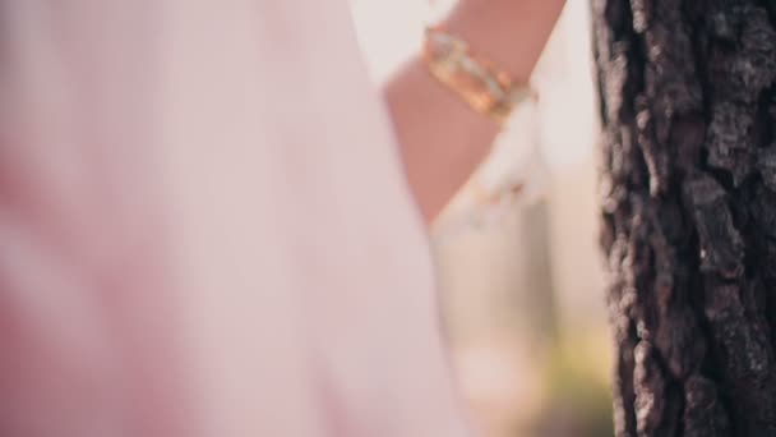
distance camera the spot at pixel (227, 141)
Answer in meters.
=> About 0.670m.
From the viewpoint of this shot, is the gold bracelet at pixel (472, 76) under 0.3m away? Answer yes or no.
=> No
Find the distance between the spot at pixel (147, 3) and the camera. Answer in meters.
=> Estimated at 0.664m.
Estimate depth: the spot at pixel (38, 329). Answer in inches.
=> It's roughly 24.9in from the lens.
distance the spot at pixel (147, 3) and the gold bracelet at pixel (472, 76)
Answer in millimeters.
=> approx 191mm
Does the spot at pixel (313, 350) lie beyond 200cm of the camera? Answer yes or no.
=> No
